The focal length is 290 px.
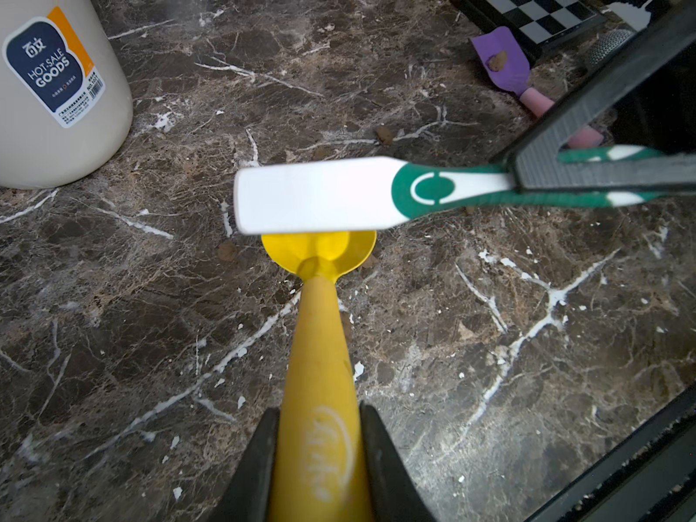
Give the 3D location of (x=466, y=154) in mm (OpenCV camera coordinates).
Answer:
(137, -118, 362)

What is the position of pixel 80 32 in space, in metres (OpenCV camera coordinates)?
(-0.205, -0.164, 0.197)

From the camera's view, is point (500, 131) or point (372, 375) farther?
point (500, 131)

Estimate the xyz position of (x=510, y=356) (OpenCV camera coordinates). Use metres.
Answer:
(0.143, 0.079, 0.285)

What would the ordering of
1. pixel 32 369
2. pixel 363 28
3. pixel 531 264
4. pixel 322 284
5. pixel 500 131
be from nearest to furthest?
pixel 322 284
pixel 32 369
pixel 531 264
pixel 500 131
pixel 363 28

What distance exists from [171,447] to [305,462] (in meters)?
0.213

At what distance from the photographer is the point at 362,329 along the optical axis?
0.269 metres

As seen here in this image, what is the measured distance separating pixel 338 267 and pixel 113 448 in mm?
218

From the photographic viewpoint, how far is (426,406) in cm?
25.6

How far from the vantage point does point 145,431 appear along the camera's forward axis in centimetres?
21.2

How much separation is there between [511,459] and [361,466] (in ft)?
0.808

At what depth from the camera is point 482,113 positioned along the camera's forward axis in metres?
0.391

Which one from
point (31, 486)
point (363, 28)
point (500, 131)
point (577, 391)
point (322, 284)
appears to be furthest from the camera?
point (363, 28)

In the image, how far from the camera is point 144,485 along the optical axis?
0.659 feet

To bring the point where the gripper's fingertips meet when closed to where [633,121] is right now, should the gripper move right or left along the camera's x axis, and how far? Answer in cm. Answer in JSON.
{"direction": "right", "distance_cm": 13.2}

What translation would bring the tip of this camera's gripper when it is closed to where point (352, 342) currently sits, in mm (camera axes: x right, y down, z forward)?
(14, 19, 167)

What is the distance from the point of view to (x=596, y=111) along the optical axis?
115 mm

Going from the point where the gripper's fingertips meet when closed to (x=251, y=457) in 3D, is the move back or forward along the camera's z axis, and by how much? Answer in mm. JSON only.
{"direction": "back", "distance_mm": 31}

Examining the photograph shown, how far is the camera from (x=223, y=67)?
35.1 cm

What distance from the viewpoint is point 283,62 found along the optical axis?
370mm

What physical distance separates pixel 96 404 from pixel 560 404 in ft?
1.258

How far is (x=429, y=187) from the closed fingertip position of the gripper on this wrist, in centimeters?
10.2

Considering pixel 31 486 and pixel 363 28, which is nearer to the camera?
pixel 31 486

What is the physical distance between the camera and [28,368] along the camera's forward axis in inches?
8.22

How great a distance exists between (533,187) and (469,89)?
0.346m

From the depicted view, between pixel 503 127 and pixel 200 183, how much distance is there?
36.9 centimetres
